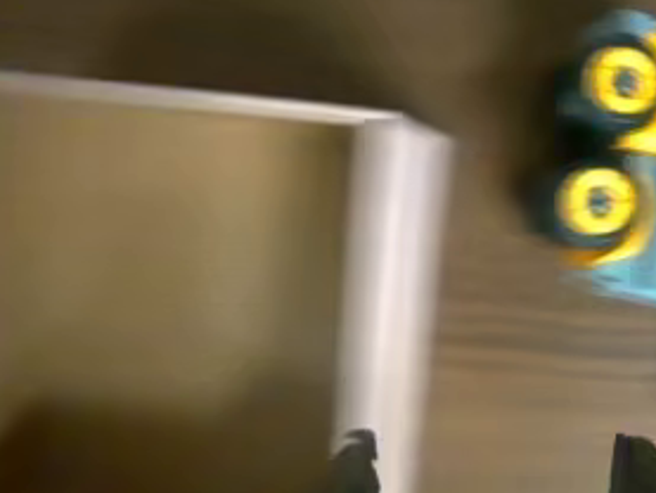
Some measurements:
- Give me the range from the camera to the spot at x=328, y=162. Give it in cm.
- approx. 34.6 cm
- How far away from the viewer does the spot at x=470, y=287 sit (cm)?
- approx. 33.1 cm
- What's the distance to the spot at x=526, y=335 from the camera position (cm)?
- approx. 32.4 cm
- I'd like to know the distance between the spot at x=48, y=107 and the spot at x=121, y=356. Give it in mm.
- approx. 118 mm
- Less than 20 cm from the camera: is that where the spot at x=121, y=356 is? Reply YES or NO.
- NO
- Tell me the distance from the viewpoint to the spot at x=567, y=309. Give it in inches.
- approx. 12.5 in
